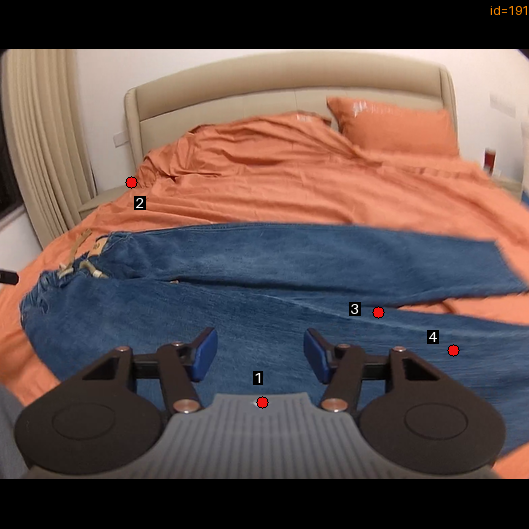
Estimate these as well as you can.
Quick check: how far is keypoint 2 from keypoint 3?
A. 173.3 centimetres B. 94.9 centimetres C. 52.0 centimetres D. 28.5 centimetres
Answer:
A
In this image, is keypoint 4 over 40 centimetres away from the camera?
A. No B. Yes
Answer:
A
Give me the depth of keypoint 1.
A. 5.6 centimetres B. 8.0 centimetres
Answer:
A
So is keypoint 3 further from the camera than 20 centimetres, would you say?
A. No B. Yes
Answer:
B
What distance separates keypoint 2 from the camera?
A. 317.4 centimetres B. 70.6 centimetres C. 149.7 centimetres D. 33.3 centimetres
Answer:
C
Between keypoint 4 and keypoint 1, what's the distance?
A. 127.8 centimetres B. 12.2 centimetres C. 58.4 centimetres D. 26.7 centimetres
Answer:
D
